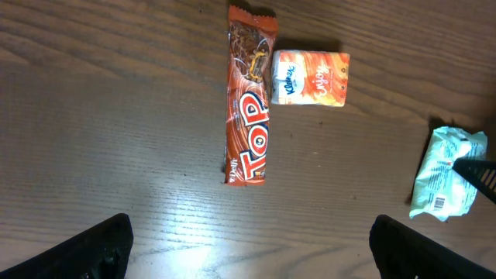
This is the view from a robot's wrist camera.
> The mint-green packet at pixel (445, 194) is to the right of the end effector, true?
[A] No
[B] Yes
B
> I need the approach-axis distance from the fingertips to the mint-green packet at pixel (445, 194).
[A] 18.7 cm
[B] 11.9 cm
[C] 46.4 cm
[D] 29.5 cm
A
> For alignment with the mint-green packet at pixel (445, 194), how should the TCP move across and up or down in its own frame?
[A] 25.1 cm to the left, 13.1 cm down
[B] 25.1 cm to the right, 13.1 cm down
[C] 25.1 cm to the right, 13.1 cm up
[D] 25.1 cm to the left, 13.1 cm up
B
